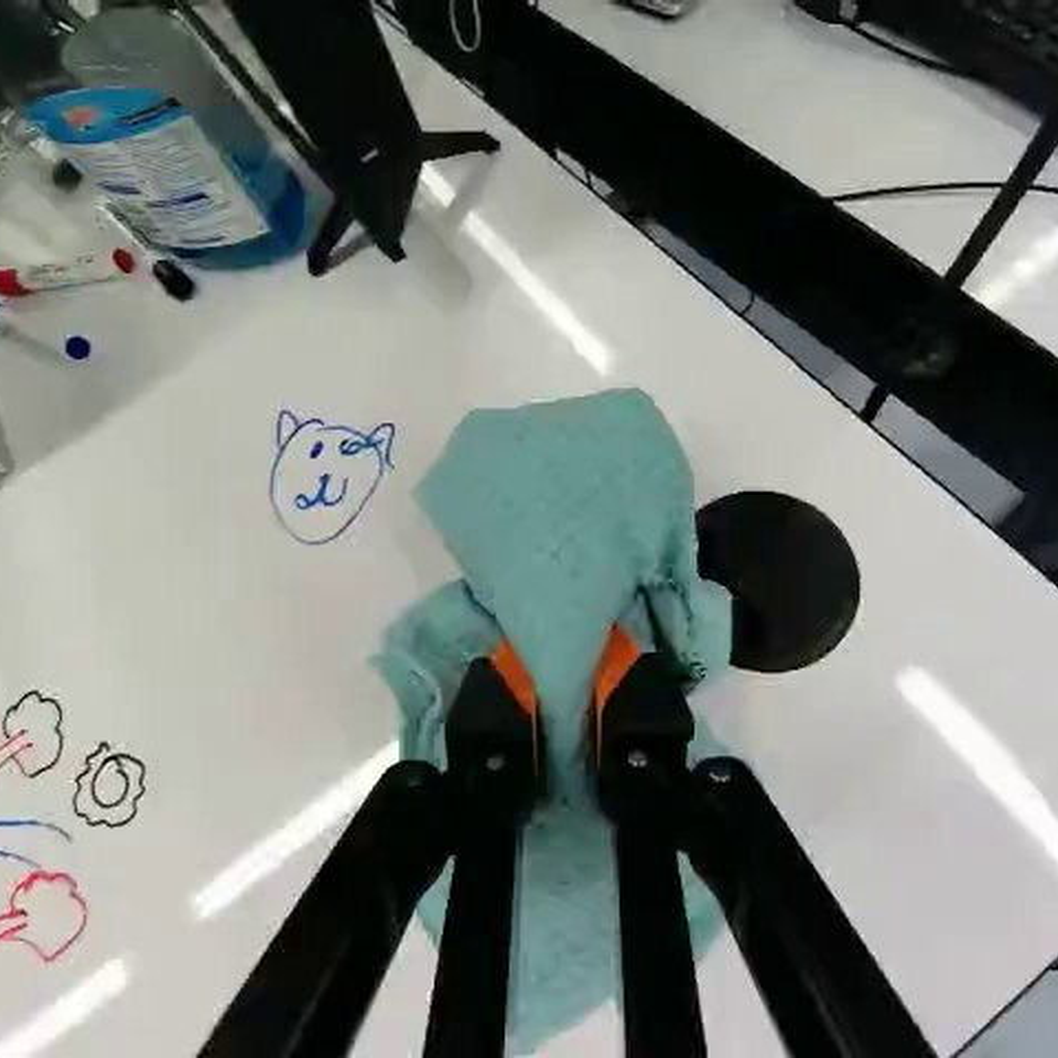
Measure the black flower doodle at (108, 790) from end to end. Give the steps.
Physical size ≈ 4.1 cm
Opposite edges: (93, 824), (126, 752)
Size in pixels = √((126 − 93)² + (824 − 752)²) = 79 px
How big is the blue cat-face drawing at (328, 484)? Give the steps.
Physical size ≈ 7.4 cm
Opposite edges: (322, 542), (336, 424)
Size in pixels = √((336 − 322)² + (542 − 424)²) = 119 px
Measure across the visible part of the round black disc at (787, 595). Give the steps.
Physical size ≈ 8.7 cm
Opposite edges: (754, 493), (810, 662)
Size in pixels = √((810 − 754)² + (662 − 493)²) = 178 px
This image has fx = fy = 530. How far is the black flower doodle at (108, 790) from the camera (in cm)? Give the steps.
Depth = focal length × physical size / size in pixels = 530 × 4.1 / 79 = 27.5 cm
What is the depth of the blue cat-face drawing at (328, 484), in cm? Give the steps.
Depth = focal length × physical size / size in pixels = 530 × 7.4 / 119 = 33.0 cm
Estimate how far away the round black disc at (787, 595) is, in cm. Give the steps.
Depth = focal length × physical size / size in pixels = 530 × 8.7 / 178 = 25.9 cm
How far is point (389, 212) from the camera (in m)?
0.276
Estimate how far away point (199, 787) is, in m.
0.274
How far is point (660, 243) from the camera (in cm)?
34.4
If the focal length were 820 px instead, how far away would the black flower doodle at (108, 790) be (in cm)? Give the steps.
Depth = focal length × physical size / size in pixels = 820 × 4.1 / 79 = 42.6 cm
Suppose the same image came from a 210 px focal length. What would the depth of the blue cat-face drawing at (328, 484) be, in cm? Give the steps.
Depth = focal length × physical size / size in pixels = 210 × 7.4 / 119 = 13.1 cm
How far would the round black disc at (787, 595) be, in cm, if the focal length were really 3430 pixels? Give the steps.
Depth = focal length × physical size / size in pixels = 3430 × 8.7 / 178 = 167.6 cm
